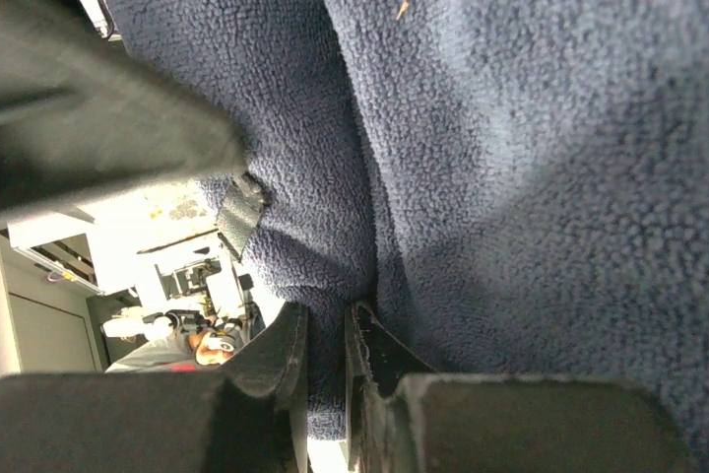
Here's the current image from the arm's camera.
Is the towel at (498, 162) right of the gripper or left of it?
From the hand's current position, the towel at (498, 162) is to the right.
